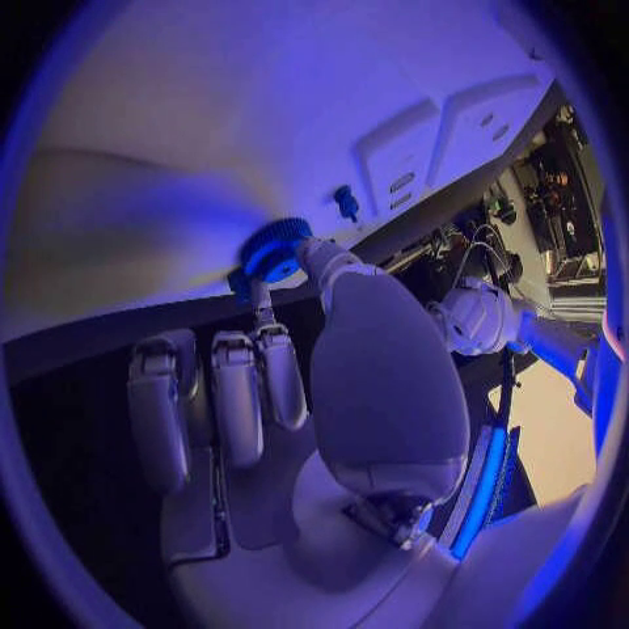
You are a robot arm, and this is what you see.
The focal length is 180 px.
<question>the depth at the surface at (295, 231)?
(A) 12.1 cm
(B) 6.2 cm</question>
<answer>(A) 12.1 cm</answer>
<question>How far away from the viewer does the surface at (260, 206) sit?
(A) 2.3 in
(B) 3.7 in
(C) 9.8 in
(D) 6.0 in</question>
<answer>(B) 3.7 in</answer>
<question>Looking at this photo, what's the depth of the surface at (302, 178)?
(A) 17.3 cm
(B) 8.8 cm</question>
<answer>(B) 8.8 cm</answer>
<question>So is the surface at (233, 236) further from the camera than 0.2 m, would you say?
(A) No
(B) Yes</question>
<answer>(A) No</answer>
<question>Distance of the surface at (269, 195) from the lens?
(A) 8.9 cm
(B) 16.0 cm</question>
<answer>(A) 8.9 cm</answer>
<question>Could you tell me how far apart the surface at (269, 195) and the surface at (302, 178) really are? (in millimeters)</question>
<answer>20 mm</answer>
